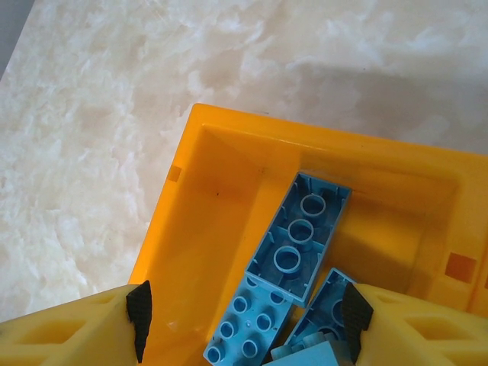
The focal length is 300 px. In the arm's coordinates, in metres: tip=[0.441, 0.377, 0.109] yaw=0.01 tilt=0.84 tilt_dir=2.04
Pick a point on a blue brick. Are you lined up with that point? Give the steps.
Blue brick: at (287, 259)
Going straight down, the gripper lands at: (298, 289)
Offset right in the picture ≈ -0.007 m
Offset up in the picture ≈ 0.014 m
Picture right, in the arm's axes = (cos(yaw), sin(yaw)) = (cos(0.01), sin(0.01)) = (1.000, 0.010)
Picture up, in the arm's axes = (-sin(yaw), cos(yaw)) = (-0.010, 1.000)
Move = offset right * picture right + offset up * picture up = -0.007 * (1.000, 0.010) + 0.014 * (-0.010, 1.000) = (-0.007, 0.014) m
Goal = tip + move = (0.441, 0.377) + (-0.007, 0.014) = (0.434, 0.391) m
Length of the move = sqrt((-0.007)^2 + 0.014^2) = 0.016 m
Lined up (within 0.02 m)? 0.016 < 0.02, so yes
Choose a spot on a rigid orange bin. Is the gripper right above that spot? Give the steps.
Rigid orange bin: at (410, 236)
Going straight down, the gripper lands at: (298, 289)
Offset right in the picture ≈ 0.052 m
Offset up in the picture ≈ 0.024 m
Picture right, in the arm's axes = (cos(yaw), sin(yaw)) = (cos(0.01), sin(0.01)) = (1.000, 0.010)
Picture up, in the arm's axes = (-sin(yaw), cos(yaw)) = (-0.010, 1.000)
Move = offset right * picture right + offset up * picture up = 0.052 * (1.000, 0.010) + 0.024 * (-0.010, 1.000) = (0.052, 0.025) m
Goal = tip + move = (0.441, 0.377) + (0.052, 0.025) = (0.493, 0.402) m
Length of the move = sqrt(0.052^2 + 0.025^2) = 0.058 m
Lined up (within 0.02 m)? 0.058 >= 0.02, so no
